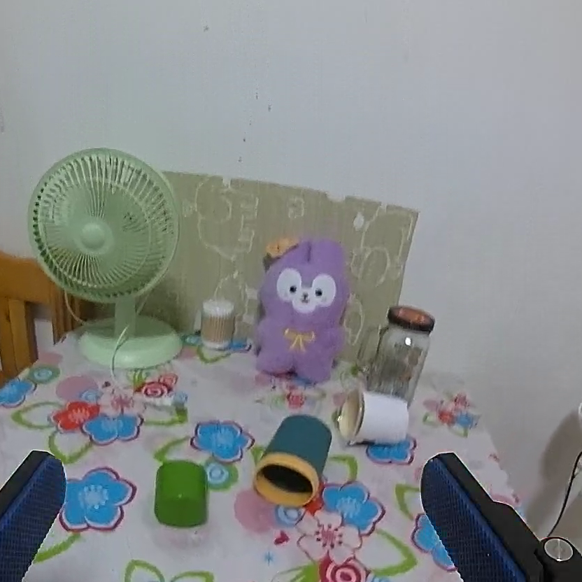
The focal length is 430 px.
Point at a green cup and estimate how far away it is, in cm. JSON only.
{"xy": [180, 492], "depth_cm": 36.5}
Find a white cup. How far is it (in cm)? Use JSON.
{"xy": [375, 416], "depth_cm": 50.2}
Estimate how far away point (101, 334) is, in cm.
69.4
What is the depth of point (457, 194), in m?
0.62
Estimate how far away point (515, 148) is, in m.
0.57
